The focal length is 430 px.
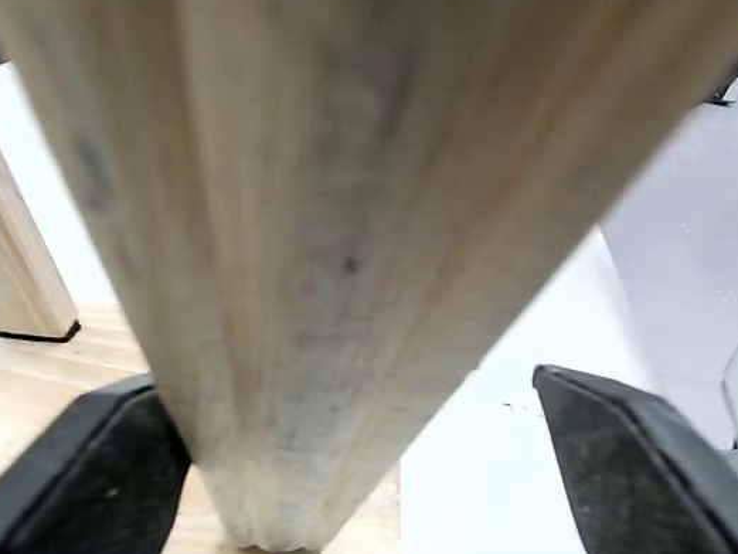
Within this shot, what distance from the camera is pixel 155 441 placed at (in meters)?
0.067

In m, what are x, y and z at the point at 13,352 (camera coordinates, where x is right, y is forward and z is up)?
(-0.179, 0.211, -0.038)

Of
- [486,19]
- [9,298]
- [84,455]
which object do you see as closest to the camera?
[486,19]

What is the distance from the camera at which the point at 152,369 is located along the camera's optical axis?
61 mm

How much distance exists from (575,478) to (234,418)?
0.201ft

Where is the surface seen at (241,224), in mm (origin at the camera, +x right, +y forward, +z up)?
(-12, 42, 5)

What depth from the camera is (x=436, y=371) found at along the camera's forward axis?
6.0cm

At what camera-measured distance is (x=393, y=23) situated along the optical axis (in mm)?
34

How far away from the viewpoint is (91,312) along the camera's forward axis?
0.239 meters

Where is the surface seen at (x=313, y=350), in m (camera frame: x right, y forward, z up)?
(-0.007, 0.054, -0.009)

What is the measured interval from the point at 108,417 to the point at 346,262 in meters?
0.045

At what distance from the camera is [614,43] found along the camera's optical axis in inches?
1.60

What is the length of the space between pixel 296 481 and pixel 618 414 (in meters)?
0.058

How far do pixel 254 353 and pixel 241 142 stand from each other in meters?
0.027

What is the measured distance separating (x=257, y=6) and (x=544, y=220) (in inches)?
1.23

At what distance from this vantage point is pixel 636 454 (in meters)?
0.060

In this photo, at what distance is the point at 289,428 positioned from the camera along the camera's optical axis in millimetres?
66

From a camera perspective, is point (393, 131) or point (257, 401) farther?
point (257, 401)

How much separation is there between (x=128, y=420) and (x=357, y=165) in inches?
2.10

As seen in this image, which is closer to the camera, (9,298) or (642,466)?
(642,466)

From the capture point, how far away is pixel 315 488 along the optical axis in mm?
83

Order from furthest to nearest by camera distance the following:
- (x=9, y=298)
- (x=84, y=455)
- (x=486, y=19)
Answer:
(x=9, y=298) → (x=84, y=455) → (x=486, y=19)

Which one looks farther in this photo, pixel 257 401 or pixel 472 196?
pixel 257 401
